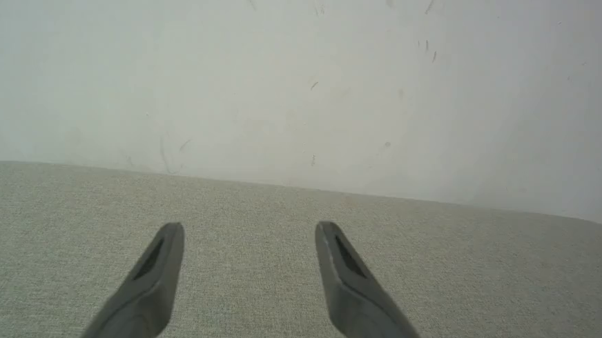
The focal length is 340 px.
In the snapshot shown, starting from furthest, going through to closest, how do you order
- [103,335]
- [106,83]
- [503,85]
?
[503,85]
[106,83]
[103,335]

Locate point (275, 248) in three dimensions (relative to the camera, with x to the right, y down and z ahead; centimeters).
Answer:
(-2.4, 7.7, 32.1)

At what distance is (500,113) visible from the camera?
63.7cm

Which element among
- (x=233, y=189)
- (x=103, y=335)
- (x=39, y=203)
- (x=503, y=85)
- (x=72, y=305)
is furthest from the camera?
(x=503, y=85)

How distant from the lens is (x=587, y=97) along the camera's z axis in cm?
65.0

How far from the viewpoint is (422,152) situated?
25.63 inches

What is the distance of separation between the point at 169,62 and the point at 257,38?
0.463 feet

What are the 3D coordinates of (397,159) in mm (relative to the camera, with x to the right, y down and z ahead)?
(176, -16, 651)

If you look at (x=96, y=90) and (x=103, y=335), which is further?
(x=96, y=90)

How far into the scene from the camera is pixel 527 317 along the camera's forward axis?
306mm

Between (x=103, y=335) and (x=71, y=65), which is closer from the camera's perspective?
(x=103, y=335)

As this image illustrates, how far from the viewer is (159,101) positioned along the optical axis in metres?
0.538

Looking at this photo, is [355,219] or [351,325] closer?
[351,325]

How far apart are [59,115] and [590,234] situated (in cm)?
84.5

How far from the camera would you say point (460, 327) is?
0.277m

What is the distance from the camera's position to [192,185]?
0.425m

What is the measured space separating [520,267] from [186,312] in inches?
13.84

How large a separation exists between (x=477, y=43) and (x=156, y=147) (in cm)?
55.4

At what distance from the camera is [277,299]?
0.861 feet

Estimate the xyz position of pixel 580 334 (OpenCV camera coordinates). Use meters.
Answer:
(0.239, 0.143, 0.302)

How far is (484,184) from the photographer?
2.310 feet

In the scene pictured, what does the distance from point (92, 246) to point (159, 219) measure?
6.9 centimetres

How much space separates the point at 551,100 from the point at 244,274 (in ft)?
2.100
